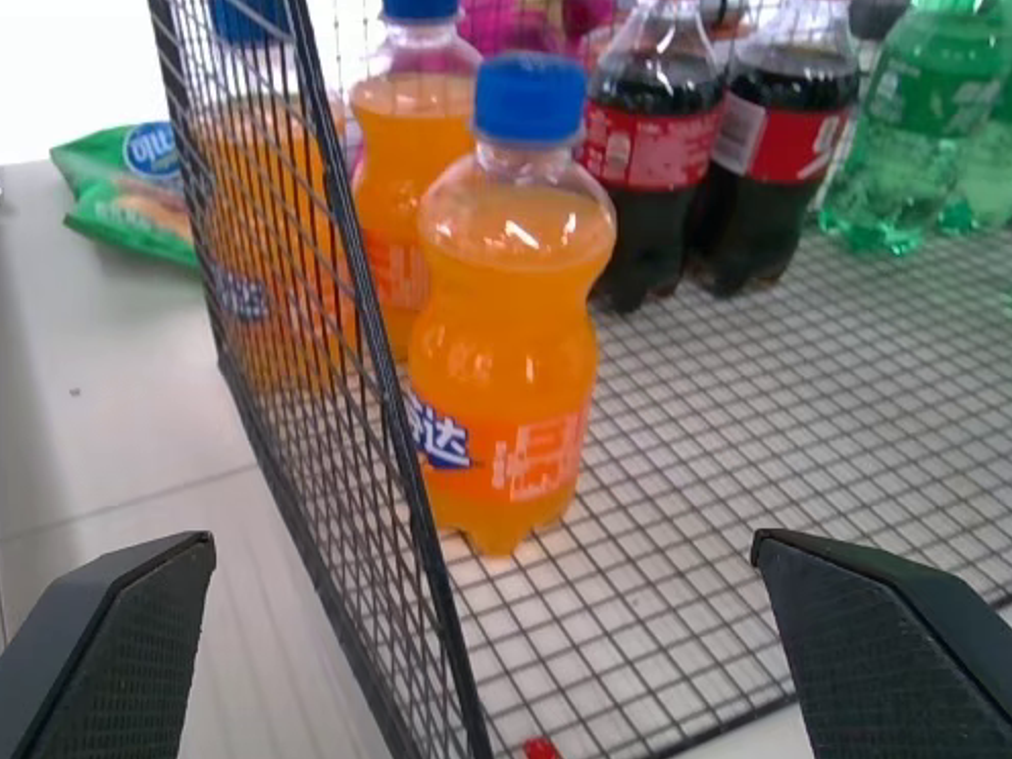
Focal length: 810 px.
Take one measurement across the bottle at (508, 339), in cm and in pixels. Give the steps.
Real span ≈ 15.9 cm
Endpoints: (493, 556), (529, 53)
Apparent span = sqrt((529 - 493)^2 + (556 - 53)^2) = 504 px
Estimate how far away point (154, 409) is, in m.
0.347
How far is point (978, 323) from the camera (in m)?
0.400
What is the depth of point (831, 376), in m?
0.367
